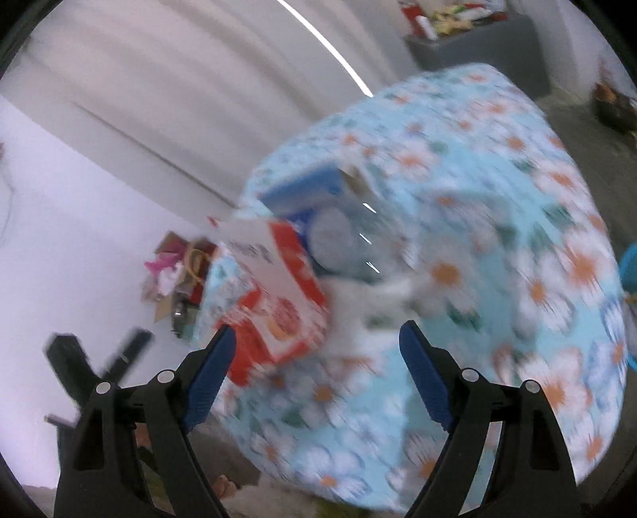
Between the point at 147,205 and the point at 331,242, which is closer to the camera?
the point at 331,242

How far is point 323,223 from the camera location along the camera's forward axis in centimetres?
21.9

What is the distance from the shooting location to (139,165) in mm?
995

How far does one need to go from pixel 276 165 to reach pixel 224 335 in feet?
1.538

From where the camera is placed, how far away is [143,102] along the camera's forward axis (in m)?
0.824

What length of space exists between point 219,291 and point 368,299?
314 mm

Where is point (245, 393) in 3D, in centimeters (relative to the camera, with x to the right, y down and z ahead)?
(-8.6, 15.9, 26.2)

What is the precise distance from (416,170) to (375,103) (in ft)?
0.695

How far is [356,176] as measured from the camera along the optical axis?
0.219 metres

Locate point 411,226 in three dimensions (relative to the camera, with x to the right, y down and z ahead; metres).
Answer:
(0.089, -0.034, 0.215)

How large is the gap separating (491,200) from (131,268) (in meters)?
1.833

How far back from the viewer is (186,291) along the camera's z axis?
47.32 inches

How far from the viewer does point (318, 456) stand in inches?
6.57

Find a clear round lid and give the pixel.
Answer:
[342,243]

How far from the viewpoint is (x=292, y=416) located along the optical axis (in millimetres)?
207

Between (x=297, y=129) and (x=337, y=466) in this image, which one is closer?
(x=337, y=466)

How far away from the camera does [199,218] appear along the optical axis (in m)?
1.273

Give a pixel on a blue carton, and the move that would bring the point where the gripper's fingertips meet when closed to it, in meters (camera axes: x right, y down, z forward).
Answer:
(306, 191), offset (-0.011, -0.115, 0.133)
